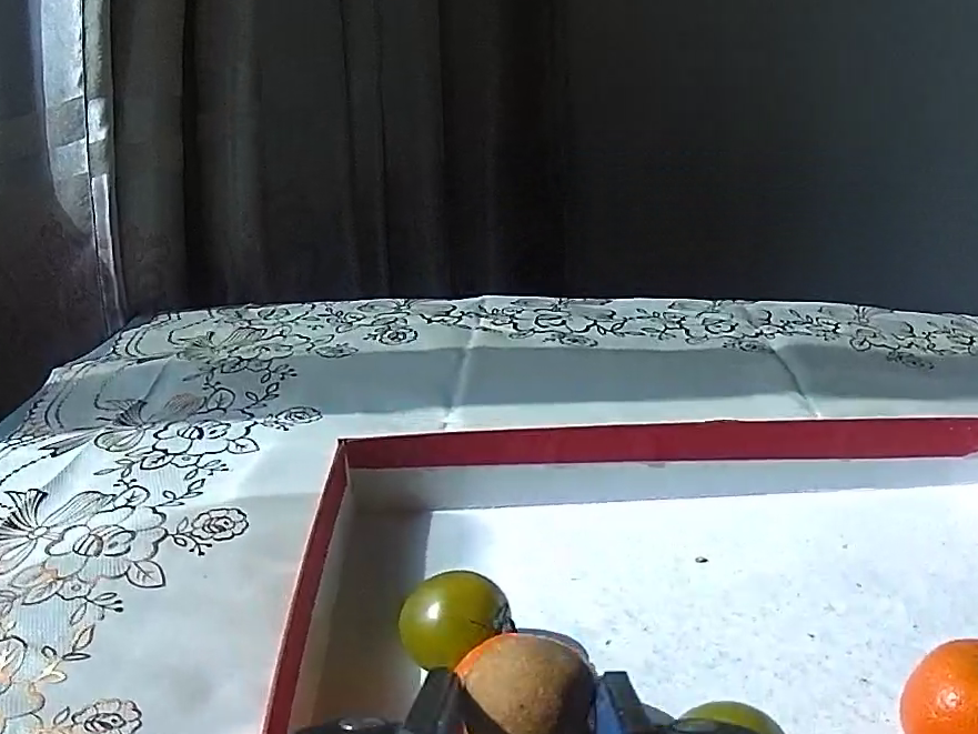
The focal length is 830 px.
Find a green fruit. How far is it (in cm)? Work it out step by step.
Location: (452, 613)
Edges: (404, 647), (496, 585)
Size in pixels = sqrt((496 - 404)^2 + (647 - 585)^2) = 111 px
True size: about 3.4 cm
Depth = focal length * true size / size in pixels = 830 * 3.4 / 111 = 25.4 cm
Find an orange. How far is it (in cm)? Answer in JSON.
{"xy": [970, 697], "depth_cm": 20.1}
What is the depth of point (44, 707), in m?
0.236
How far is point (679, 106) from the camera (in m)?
1.178
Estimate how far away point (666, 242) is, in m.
1.274
